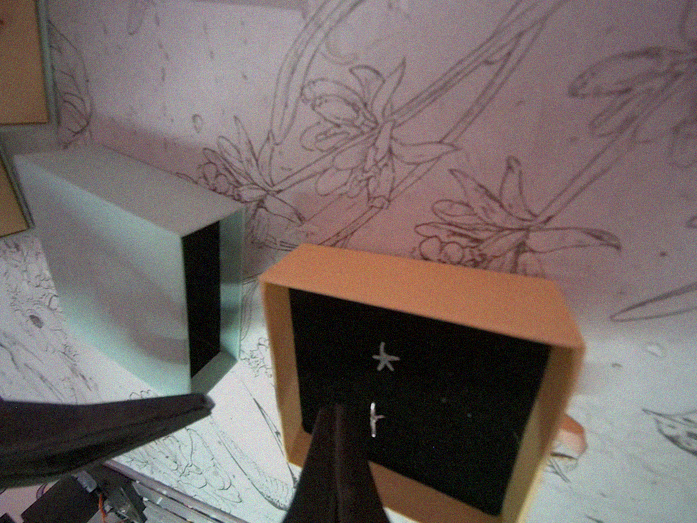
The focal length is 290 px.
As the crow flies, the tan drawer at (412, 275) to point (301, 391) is 72 millimeters.
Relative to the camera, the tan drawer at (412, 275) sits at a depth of 96 millimeters.
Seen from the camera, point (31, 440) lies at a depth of 77 millimeters.
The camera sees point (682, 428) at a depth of 97 millimeters.
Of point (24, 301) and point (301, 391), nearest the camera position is point (301, 391).
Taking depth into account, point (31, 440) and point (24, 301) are 297 millimeters apart.
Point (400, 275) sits 96 millimeters from the camera.
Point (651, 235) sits 81 millimeters from the camera.
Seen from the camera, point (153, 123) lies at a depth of 127 millimeters.
